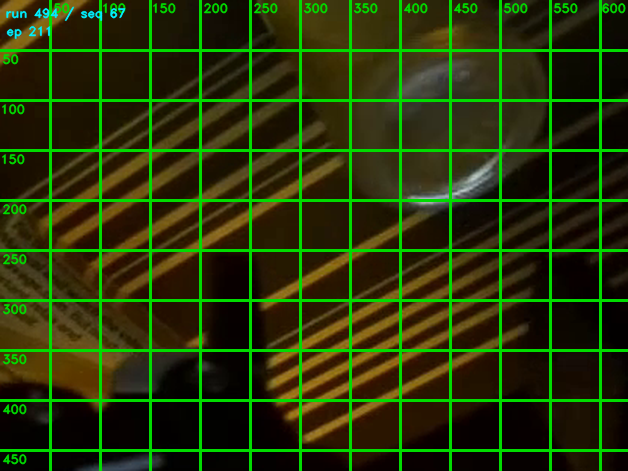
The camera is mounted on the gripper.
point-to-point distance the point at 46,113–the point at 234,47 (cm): 5.8
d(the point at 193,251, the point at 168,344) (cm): 3.9
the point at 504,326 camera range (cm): 39.3
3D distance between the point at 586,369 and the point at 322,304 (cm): 22.7
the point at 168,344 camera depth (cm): 37.5
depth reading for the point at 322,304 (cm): 37.6
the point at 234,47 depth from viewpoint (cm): 31.0
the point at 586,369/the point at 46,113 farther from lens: point at 46,113
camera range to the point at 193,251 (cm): 35.5
